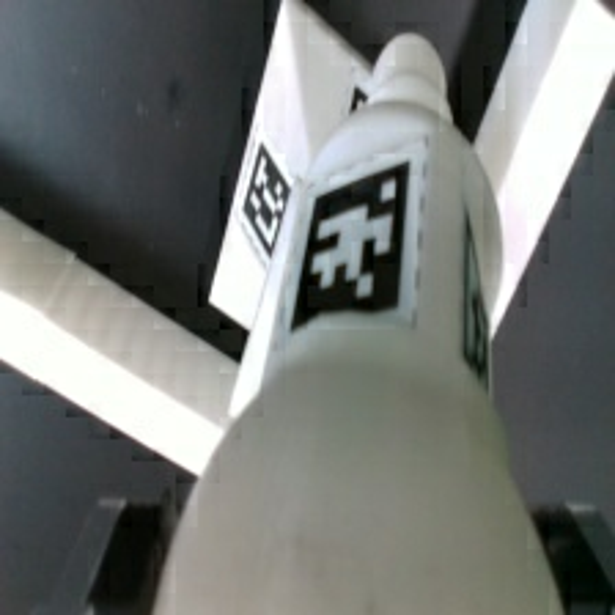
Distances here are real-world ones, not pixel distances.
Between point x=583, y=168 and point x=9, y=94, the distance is 247 millimeters.
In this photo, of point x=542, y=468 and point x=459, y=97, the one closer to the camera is point x=459, y=97.
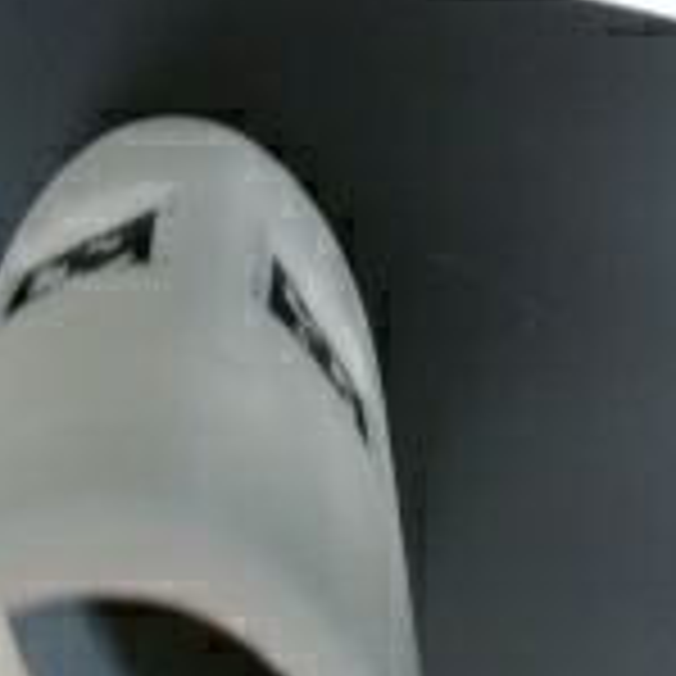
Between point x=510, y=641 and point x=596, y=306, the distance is 48 millimeters.
